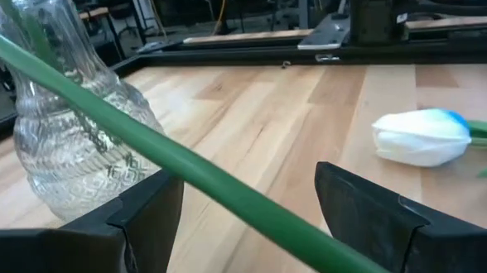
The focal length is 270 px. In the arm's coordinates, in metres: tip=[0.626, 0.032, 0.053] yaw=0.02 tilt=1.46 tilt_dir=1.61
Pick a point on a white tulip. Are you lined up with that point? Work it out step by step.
White tulip: at (421, 137)
Spot straight below the gripper: (261, 253)
Error right in the picture: about 0.094 m
Error up in the picture: about 0.037 m
Picture right, in the arm's axes = (cos(yaw), sin(yaw)) = (cos(0.02), sin(0.02)) = (1.000, 0.020)
Picture up, in the arm's axes = (-sin(yaw), cos(yaw)) = (-0.020, 1.000)
Move = error right * picture right + error up * picture up = 0.094 * (1.000, 0.020) + 0.037 * (-0.020, 1.000) = (0.093, 0.039) m
Target = tip + move = (0.626, 0.032) + (0.093, 0.039) = (0.719, 0.071) m
Length of the move = sqrt(0.093^2 + 0.039^2) = 0.101 m
Lined up (within 0.02 m)? 0.101 >= 0.02, so no
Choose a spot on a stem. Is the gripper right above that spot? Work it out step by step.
Stem: at (238, 196)
Spot straight below the gripper: (261, 253)
Error right in the picture: about -0.002 m
Error up in the picture: about -0.052 m (measured in the arm's xy plane; from this camera angle, the point appears above the landing spot)
Picture right, in the arm's axes = (cos(yaw), sin(yaw)) = (cos(0.02), sin(0.02)) = (1.000, 0.020)
Picture up, in the arm's axes = (-sin(yaw), cos(yaw)) = (-0.020, 1.000)
Move = error right * picture right + error up * picture up = -0.002 * (1.000, 0.020) + (-0.052) * (-0.020, 1.000) = (-0.001, -0.052) m
Target = tip + move = (0.626, 0.032) + (-0.001, -0.052) = (0.625, -0.020) m
Length of the move = sqrt((-0.001)^2 + (-0.052)^2) = 0.052 m
Lined up (within 0.02 m)? 0.052 >= 0.02, so no
